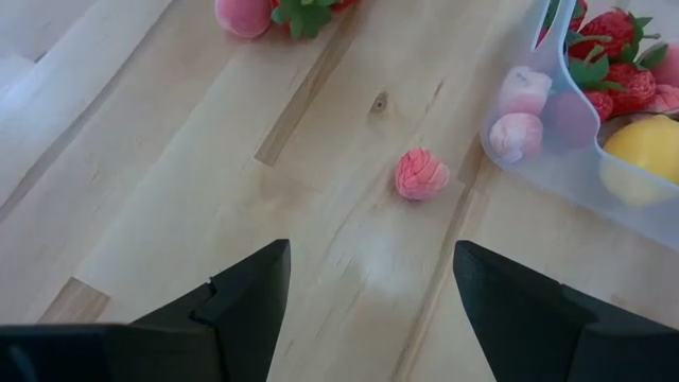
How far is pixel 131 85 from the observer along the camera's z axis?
0.193 metres

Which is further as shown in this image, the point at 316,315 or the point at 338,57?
the point at 338,57

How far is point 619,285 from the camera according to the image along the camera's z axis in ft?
0.650

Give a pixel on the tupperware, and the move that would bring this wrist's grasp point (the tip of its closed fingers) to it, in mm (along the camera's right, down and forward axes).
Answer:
(594, 169), offset (118, -32, 63)

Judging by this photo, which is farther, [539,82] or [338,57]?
[338,57]

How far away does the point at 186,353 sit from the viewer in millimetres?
49

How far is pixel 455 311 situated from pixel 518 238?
2.27 inches

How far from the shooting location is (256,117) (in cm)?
19.7

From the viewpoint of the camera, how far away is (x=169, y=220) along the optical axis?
0.177 m

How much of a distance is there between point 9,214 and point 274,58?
0.523 feet

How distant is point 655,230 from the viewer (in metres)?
0.207

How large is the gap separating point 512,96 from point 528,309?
15.6cm

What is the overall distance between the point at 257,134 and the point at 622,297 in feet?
0.755

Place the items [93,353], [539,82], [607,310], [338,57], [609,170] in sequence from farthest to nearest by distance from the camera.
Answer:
1. [338,57]
2. [539,82]
3. [609,170]
4. [607,310]
5. [93,353]

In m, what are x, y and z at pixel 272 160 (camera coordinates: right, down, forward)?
(-0.039, -0.019, 0.192)

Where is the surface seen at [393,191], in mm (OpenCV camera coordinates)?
(29, -2, 196)

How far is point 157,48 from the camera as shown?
0.657 feet

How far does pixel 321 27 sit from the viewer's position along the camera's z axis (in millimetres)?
216
